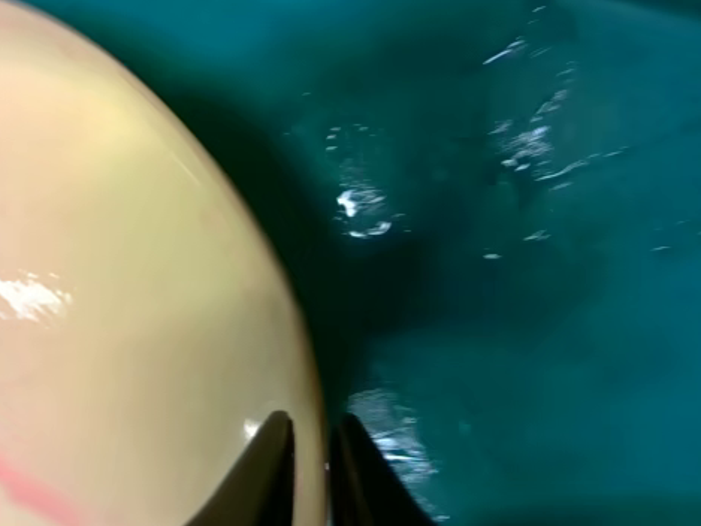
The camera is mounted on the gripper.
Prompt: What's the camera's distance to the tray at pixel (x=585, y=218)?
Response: 10.7 cm.

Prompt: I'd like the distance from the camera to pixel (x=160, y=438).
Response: 12.3 cm.

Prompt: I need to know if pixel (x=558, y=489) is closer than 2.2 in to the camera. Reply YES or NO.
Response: NO.

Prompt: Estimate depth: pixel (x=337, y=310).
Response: 12.0 cm.

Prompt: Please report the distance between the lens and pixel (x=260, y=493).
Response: 6.2 cm.

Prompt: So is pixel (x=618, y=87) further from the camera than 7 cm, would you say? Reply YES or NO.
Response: YES.

